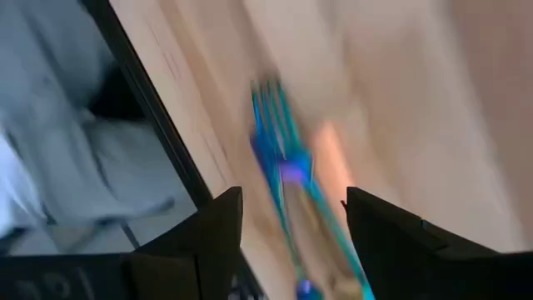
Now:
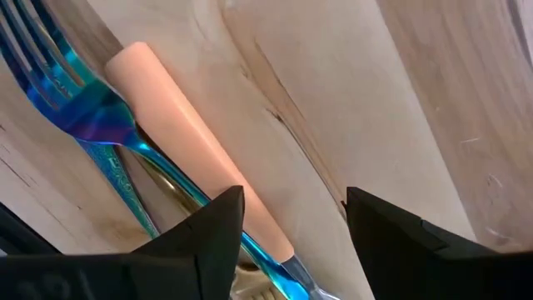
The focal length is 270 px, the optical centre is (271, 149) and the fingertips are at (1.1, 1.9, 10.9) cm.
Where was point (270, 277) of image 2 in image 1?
[360, 284]
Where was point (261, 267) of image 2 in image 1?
[354, 274]
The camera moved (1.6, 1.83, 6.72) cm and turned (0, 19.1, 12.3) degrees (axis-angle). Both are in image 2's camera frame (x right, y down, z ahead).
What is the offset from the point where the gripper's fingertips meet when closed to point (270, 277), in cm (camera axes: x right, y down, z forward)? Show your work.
Same point in image 1: (360, 284)
Lens distortion: small
Corrected for the turn = (360, 284) rotated by (0, -19.1, -12.3) degrees = (292, 264)
Parallax in x = 292 - 270 = 22 px
Pixels from centre = 292 - 271 = 21 px
Depth = (focal length * move right - pixels from centre * move ahead) / parallax = (270 * 1.6 - 21 * 6.72) / 22 = (432 - 141.12) / 22 = 290.88 / 22 = 13.2 cm
Right of the camera = (x - centre x) * depth / focal length = (270 - 271) * 13.2 / 270 = 0.0 cm
Down from the camera = (y - centre y) * depth / focal length = (277 - 149) * 13.2 / 270 = 6.3 cm
From the fingertips = (right, down, depth) - fingertips = (0.0, 6.3, 13.2) - (1.1, 1.9, 10.9) = (-1.1, 4.4, 2.3) cm
Is that point where the fingertips would close? no
